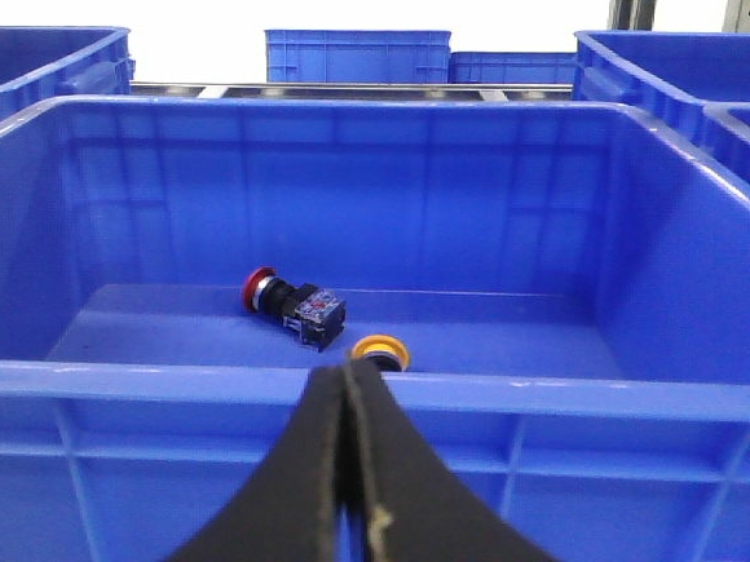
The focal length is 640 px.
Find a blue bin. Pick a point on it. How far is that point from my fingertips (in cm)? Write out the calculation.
Where the fingertips would meet: at (348, 411), depth ≈ 11.7 cm
Blue bin: at (357, 57), depth ≈ 146.9 cm
Ahead = object depth - fingertip depth = 146.9 - 11.7 = 135.2 cm
Right of the fingertips ≈ 5.5 cm
Down from the fingertips ≈ -44.6 cm
Total distance = √(ahead² + right² + down²) = √(135.2² + 5.5² + (-44.6)²) = 142.5 cm
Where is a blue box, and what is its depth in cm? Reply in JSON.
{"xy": [472, 67], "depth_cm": 174.4}
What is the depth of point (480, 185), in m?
0.483
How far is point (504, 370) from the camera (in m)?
0.442
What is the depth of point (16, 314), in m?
0.414
